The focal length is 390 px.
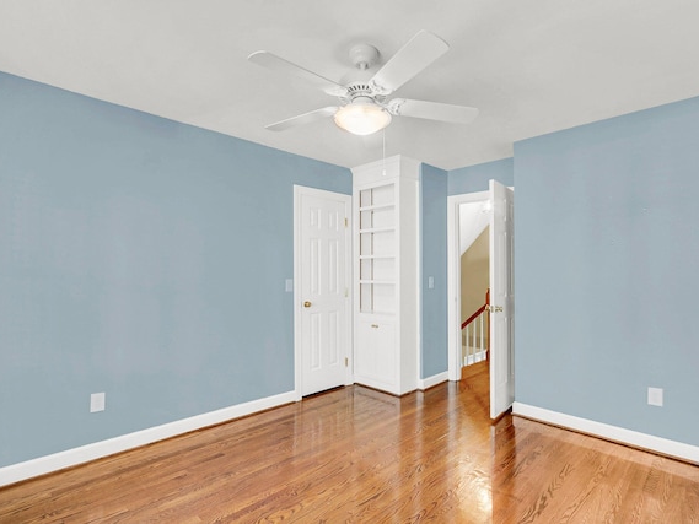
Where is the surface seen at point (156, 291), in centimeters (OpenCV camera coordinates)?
(-146, 22, 301)

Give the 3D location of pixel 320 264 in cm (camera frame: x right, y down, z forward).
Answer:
(-31, 3, 418)

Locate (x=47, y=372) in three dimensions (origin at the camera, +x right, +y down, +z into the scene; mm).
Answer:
(-1916, 701, 2540)

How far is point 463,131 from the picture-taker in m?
3.27

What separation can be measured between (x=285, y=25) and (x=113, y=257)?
198 cm

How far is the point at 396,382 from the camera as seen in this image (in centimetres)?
410

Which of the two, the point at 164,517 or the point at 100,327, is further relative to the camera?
the point at 100,327

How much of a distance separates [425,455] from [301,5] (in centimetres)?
279

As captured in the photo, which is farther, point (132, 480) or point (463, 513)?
point (132, 480)

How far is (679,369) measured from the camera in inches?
106

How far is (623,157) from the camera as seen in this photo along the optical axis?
9.74ft

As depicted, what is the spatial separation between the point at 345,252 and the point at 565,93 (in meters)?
2.57

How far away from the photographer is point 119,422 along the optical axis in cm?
283

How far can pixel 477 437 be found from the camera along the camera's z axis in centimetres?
306

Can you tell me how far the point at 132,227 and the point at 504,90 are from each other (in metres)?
2.75

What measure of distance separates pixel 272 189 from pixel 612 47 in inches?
108

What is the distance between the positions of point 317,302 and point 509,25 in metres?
2.98

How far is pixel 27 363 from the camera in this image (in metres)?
2.48

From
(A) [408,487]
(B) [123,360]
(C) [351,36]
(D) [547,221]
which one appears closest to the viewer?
(C) [351,36]

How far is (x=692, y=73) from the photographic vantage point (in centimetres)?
232

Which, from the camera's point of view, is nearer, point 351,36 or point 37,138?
point 351,36

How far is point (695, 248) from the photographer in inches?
104

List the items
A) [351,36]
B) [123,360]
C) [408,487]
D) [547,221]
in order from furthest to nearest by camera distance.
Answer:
[547,221] > [123,360] > [408,487] > [351,36]
